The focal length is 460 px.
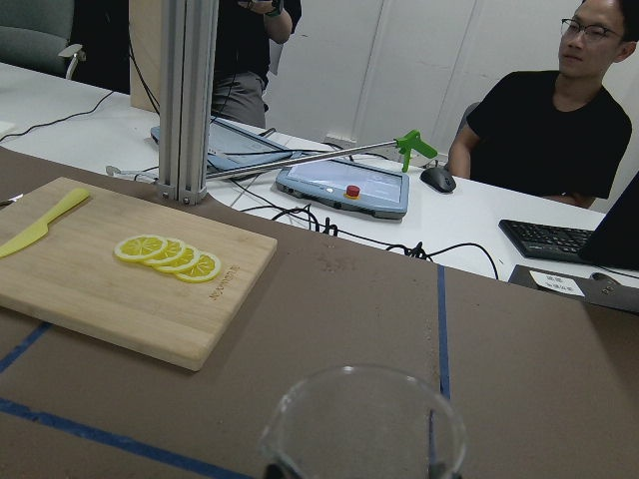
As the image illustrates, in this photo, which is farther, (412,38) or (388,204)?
(412,38)

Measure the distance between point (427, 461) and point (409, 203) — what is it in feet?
2.905

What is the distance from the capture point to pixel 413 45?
7.552 feet

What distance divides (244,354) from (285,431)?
7.08 inches

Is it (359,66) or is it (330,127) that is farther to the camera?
(330,127)

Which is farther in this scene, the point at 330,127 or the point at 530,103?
the point at 330,127

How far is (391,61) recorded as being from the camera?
2353mm

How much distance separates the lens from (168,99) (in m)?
0.614

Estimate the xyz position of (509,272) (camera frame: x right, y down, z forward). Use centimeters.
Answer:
(37.3, 6.9, 91.2)

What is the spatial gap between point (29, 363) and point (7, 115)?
949 mm

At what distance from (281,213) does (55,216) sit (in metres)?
0.432

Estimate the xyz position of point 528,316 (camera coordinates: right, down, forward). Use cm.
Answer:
(27.7, 10.5, 61.5)

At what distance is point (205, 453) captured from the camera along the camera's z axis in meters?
0.368

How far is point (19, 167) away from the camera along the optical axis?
2.280 ft

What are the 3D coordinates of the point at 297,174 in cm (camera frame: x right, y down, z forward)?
(-5.4, -14.6, 105.1)

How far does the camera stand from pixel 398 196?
41.41 inches

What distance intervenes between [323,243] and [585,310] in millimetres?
383

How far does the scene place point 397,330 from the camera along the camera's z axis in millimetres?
542

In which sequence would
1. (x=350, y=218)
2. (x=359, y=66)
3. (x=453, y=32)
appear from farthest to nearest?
1. (x=359, y=66)
2. (x=453, y=32)
3. (x=350, y=218)

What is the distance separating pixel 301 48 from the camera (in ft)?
7.903

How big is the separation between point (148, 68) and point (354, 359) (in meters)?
1.092

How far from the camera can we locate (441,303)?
603 millimetres

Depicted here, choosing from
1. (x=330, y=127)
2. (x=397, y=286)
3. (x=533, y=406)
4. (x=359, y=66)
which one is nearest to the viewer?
(x=533, y=406)
